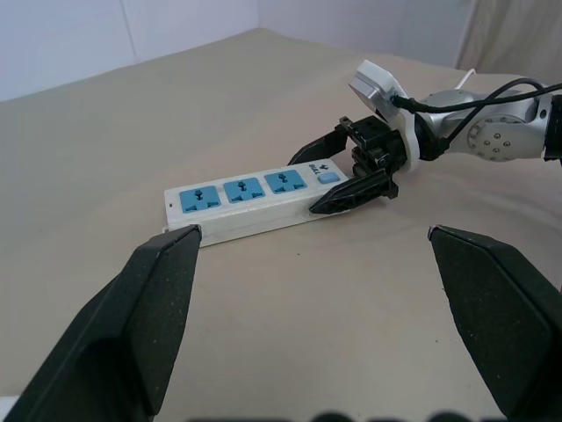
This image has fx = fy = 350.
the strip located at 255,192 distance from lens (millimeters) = 332
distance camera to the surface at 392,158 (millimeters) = 332
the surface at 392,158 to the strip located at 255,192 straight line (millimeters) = 135
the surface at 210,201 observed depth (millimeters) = 323
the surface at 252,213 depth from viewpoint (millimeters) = 318
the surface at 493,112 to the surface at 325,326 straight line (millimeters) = 250
